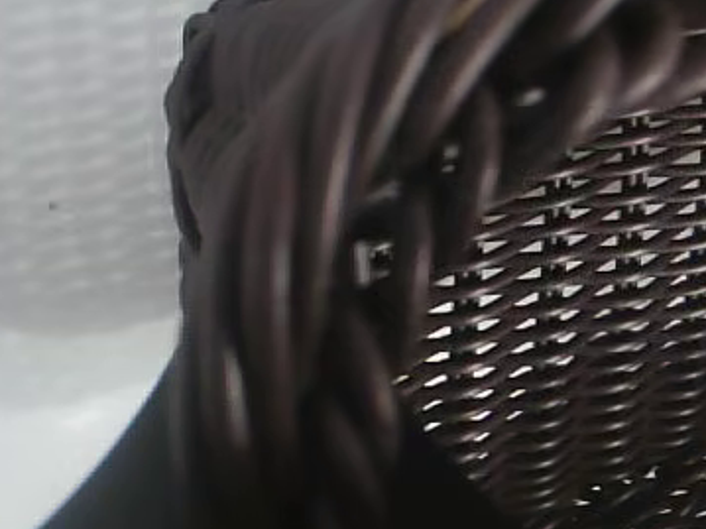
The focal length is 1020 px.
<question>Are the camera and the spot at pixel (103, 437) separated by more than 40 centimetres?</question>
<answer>no</answer>
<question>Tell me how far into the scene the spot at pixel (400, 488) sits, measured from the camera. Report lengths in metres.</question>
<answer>0.087 metres</answer>
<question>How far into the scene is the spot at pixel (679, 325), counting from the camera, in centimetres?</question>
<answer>21.1 centimetres</answer>
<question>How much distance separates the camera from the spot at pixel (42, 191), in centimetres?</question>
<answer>20.1 centimetres</answer>
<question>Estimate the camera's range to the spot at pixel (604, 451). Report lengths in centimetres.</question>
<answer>21.6 centimetres</answer>
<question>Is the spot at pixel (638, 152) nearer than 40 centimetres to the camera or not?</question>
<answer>yes</answer>
